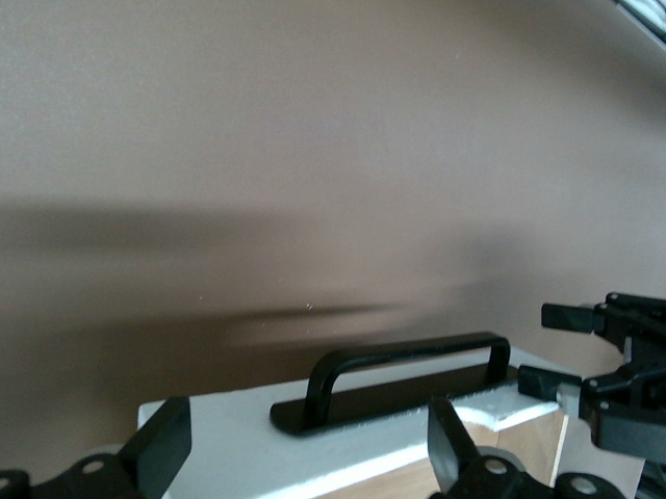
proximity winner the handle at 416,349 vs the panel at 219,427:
the panel
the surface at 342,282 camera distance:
39.1 cm
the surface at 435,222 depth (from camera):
44.7 cm
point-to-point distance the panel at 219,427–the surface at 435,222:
32.0 cm
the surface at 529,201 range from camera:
54.6 cm
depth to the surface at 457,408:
27.1 cm
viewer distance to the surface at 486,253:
51.5 cm
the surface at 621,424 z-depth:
26.2 cm
